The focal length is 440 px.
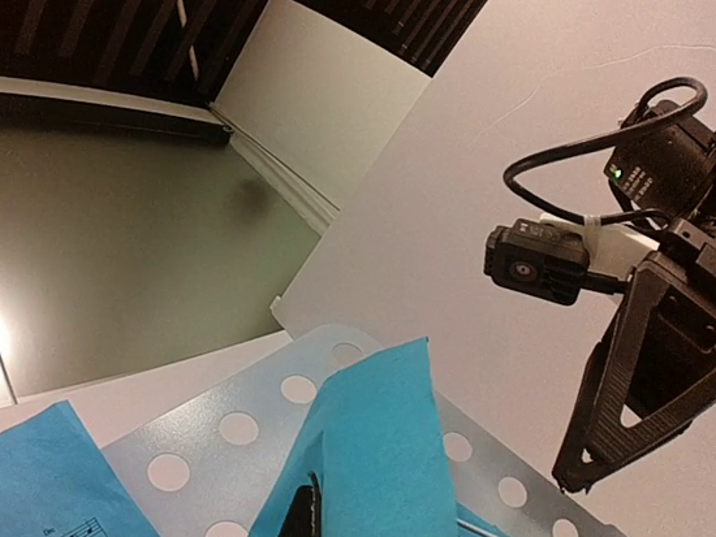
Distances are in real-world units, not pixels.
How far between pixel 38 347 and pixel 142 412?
0.201 meters

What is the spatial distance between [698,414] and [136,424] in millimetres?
560

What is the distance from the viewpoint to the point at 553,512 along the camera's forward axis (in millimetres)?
208

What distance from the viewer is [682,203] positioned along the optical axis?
0.665ft

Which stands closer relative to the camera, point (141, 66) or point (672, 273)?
point (672, 273)

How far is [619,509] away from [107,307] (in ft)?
2.901

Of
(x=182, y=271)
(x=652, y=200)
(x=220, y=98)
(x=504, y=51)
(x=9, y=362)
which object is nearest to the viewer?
(x=652, y=200)

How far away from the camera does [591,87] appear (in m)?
0.515

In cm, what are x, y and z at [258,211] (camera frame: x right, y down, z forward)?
(-29.2, -16.9, 127.3)

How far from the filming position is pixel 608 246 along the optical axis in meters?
0.197

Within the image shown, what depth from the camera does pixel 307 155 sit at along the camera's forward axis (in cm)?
140.1

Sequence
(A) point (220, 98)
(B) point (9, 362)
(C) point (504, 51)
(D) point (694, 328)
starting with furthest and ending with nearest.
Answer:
(A) point (220, 98), (C) point (504, 51), (B) point (9, 362), (D) point (694, 328)

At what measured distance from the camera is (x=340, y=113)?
4.353 feet

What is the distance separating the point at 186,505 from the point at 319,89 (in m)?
1.380

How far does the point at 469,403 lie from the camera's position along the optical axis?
0.641 m

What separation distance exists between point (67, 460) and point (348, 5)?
2.013 m

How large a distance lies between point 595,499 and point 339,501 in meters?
0.660

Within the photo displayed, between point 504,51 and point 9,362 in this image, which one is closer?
point 9,362

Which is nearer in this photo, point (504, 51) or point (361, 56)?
point (504, 51)

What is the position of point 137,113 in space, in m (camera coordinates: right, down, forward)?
(-0.679, -0.488, 1.203)

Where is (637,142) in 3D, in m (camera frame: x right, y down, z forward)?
(0.161, -0.072, 0.214)

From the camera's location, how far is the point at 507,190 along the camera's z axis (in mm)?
593

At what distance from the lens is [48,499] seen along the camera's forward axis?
0.137m
